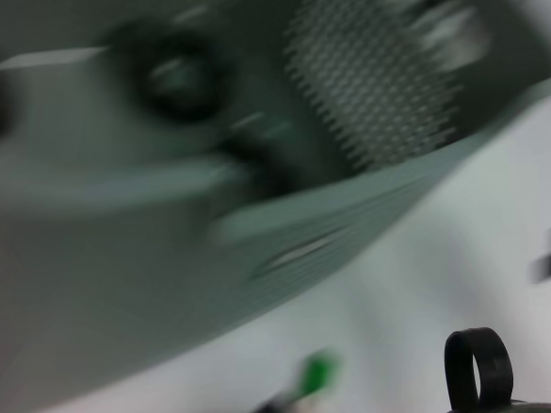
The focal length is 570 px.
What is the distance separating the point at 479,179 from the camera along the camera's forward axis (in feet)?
1.96

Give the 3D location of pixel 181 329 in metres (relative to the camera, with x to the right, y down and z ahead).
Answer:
(-0.048, 0.063, 0.290)

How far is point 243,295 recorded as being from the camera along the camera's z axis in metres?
0.30

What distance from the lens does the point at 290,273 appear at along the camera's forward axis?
0.32 meters

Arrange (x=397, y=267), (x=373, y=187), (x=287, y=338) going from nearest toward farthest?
1. (x=373, y=187)
2. (x=287, y=338)
3. (x=397, y=267)

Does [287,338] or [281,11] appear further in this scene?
[281,11]

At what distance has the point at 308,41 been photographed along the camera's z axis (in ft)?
1.66

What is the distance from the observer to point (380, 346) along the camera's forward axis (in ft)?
1.36

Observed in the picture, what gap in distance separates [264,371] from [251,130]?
0.20 m

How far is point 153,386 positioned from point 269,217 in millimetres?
162

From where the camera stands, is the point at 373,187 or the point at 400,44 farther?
the point at 400,44

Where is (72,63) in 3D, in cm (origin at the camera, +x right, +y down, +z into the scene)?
(-15.5, -10.9, 43.9)

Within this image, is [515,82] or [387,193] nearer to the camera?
[387,193]

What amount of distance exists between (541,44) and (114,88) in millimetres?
303

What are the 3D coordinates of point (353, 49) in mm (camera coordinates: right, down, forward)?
(64, -130, 479)

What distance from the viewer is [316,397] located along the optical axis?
1.194 ft

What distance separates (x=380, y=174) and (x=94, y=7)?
10.52 inches

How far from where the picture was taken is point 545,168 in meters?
0.67

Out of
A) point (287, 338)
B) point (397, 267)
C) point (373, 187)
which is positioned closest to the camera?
point (373, 187)

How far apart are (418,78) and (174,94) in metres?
0.19

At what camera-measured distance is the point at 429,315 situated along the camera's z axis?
0.46 meters

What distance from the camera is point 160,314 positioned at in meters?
0.25

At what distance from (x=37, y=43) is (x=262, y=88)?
0.615 ft
